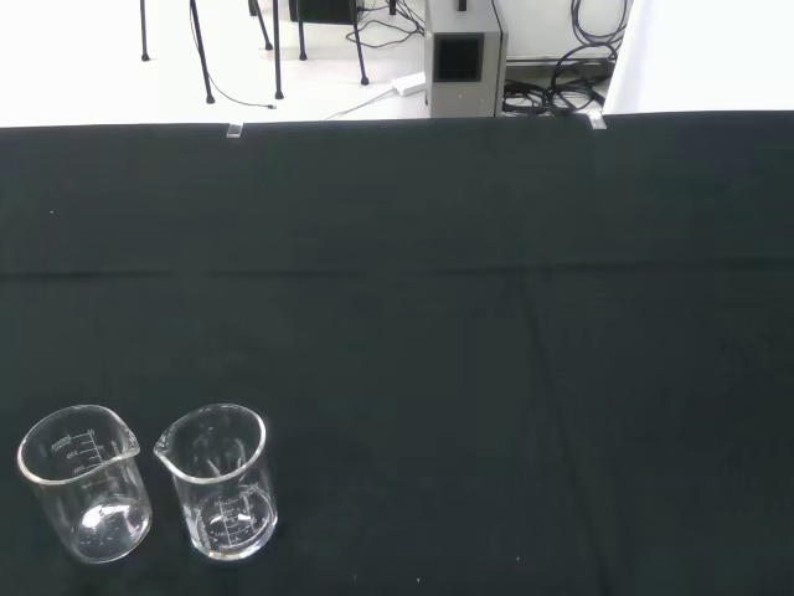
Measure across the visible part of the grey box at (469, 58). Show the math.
Actual size ≈ 23.9 cm
Opposite edges: (426, 58), (505, 58)
Apparent size = 505 − 426 = 79 px
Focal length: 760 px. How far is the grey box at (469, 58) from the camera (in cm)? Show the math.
Distance from the camera = focal length × actual size ÷ apparent size = 760 × 23.9 ÷ 79 = 229.9 cm
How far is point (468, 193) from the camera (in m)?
0.917
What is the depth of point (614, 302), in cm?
76.3
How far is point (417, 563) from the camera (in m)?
0.546
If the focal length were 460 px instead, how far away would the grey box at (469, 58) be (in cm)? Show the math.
Distance from the camera = focal length × actual size ÷ apparent size = 460 × 23.9 ÷ 79 = 139.2 cm
